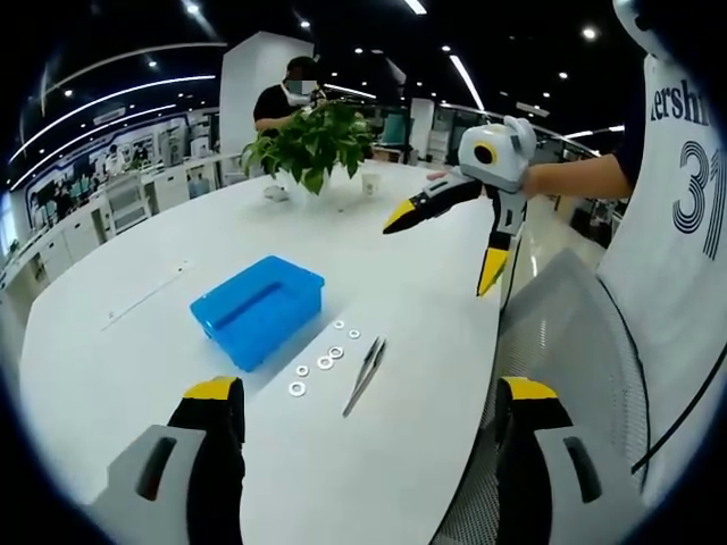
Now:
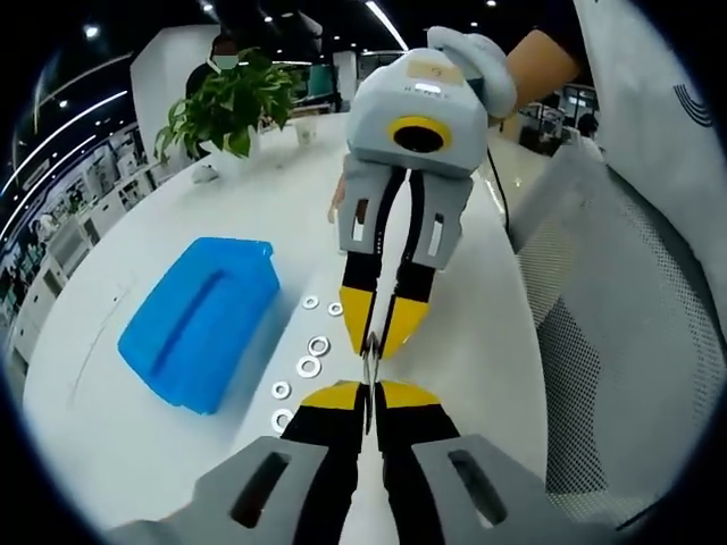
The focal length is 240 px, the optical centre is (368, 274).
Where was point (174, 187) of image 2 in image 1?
[244, 193]
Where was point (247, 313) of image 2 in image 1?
[295, 318]
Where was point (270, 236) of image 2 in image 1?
[324, 271]
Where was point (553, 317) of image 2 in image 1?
hidden
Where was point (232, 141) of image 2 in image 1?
[308, 177]
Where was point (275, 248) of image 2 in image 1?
[326, 282]
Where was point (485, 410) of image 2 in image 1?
[429, 425]
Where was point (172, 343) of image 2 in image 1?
[229, 320]
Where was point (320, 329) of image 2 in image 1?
[340, 343]
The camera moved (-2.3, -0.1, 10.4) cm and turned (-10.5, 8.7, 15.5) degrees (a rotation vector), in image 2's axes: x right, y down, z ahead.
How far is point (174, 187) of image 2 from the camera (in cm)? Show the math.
In image 1: (244, 193)
Lens distortion: too large to triangulate
Estimated depth ≈ 61.2 cm
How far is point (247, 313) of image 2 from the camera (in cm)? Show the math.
In image 1: (295, 318)
Lens distortion: too large to triangulate
Estimated depth ≈ 18.9 cm
